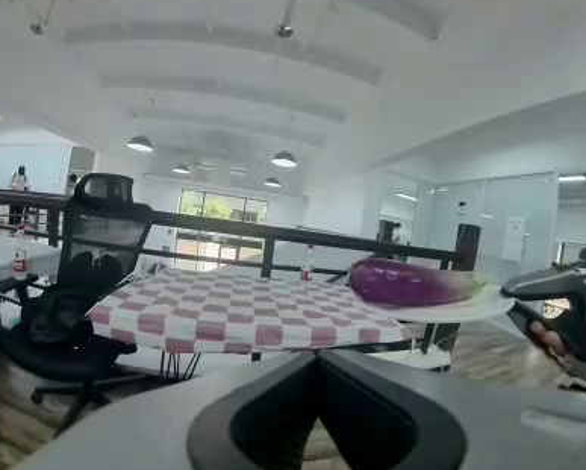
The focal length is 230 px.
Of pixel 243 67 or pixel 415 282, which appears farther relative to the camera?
pixel 243 67

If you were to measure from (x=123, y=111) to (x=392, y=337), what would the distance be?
7.019 m

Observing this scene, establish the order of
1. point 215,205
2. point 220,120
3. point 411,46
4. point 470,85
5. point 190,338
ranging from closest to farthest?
point 190,338
point 470,85
point 411,46
point 220,120
point 215,205

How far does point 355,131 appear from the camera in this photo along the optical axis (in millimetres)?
4416

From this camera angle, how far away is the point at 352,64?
332.4cm

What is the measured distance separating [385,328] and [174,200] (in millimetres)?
7198

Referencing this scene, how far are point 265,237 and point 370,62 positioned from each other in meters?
3.699

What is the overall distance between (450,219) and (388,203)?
4.387 ft

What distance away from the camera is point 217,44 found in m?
3.125

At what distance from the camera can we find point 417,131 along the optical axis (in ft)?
8.429

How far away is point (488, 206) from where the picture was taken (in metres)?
3.232

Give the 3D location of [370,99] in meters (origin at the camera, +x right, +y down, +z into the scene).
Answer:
(1.423, -2.585, 3.847)

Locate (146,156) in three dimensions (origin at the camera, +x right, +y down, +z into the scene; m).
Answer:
(-4.527, -2.410, 6.298)

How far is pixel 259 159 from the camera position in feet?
22.103

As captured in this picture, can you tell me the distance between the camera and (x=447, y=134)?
2.059 m

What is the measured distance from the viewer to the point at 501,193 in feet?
9.739

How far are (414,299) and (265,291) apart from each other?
37.18 inches

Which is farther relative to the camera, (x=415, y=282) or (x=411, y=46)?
(x=411, y=46)

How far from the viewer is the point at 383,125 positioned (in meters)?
3.379

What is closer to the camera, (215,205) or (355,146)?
(355,146)

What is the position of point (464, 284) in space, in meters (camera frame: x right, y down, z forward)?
(0.180, 0.051, 0.201)

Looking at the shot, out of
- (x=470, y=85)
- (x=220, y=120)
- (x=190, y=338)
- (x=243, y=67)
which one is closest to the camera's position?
(x=190, y=338)

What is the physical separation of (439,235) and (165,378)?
5.093 metres
